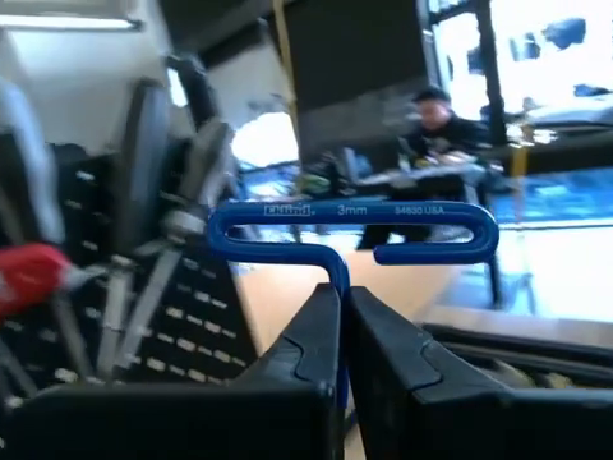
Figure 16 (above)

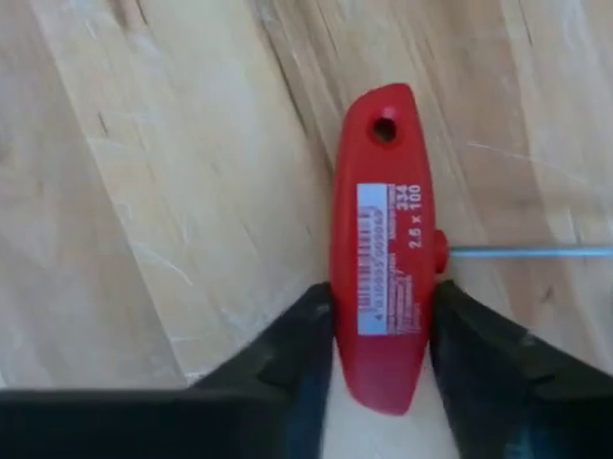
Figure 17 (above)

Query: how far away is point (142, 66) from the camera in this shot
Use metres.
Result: Maybe 0.09 metres.
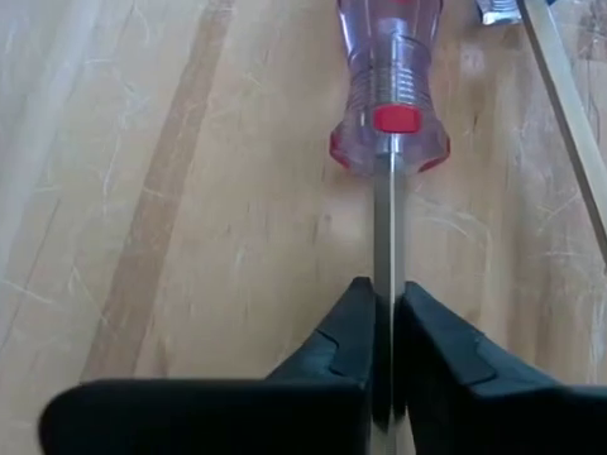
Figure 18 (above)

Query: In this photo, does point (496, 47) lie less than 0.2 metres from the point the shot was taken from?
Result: Yep.
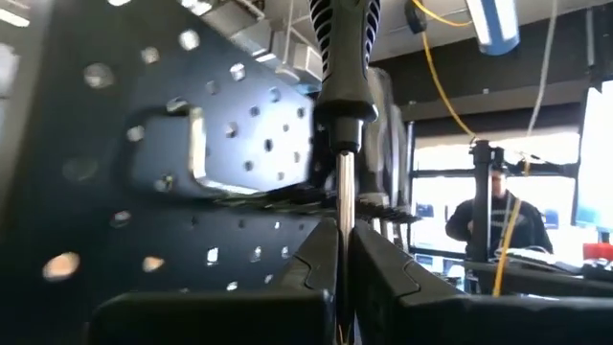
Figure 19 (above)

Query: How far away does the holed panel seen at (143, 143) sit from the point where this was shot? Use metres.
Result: About 0.10 metres.
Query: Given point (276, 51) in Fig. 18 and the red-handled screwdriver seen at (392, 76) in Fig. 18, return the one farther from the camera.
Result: Point (276, 51) in Fig. 18 is further away.
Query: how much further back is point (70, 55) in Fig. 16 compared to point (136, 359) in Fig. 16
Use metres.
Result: I'd say 3.29 metres.
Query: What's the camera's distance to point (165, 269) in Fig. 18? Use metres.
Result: 0.11 metres from the camera.
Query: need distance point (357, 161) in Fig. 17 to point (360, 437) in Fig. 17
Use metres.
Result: Roughly 0.07 metres in a straight line.
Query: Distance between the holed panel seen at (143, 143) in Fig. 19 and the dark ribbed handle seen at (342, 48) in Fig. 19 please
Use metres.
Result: That's roughly 0.07 metres.
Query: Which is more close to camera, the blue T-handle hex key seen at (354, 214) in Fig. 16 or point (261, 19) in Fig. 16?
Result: It's the blue T-handle hex key seen at (354, 214) in Fig. 16.
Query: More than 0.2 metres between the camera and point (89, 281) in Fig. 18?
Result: Nope.
